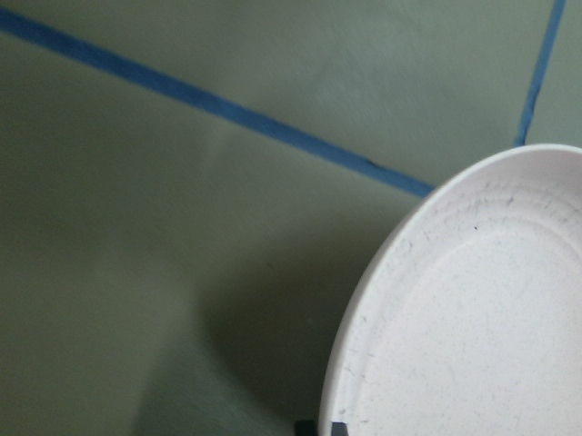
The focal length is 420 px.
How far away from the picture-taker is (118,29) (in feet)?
0.639

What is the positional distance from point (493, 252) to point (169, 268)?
0.529 feet

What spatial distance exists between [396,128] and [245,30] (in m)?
0.100

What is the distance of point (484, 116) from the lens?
0.865 ft

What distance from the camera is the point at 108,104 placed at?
0.638 feet

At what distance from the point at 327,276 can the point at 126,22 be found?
0.526 ft

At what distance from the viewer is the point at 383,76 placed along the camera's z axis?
241 mm

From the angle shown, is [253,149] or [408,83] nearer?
[253,149]

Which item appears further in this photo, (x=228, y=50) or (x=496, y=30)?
(x=496, y=30)

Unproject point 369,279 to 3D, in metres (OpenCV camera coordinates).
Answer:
(0.030, 0.022, 0.160)

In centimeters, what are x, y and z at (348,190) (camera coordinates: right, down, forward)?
(3.2, -1.7, 23.6)

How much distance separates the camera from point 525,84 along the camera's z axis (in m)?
0.277

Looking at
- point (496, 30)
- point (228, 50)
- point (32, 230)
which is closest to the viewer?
point (32, 230)

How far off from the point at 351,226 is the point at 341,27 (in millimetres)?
109

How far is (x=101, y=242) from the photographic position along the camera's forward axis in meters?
0.194

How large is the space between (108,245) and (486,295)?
0.603ft

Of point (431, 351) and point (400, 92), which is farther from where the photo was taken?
point (400, 92)

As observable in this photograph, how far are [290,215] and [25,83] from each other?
136 mm

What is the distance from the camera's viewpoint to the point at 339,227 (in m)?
0.235

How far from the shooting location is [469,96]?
0.257 m

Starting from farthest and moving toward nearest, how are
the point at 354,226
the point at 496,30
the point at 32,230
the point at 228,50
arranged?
the point at 496,30, the point at 354,226, the point at 228,50, the point at 32,230

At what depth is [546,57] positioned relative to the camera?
0.283m

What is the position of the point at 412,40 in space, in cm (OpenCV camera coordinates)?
(7.0, -10.5, 24.6)
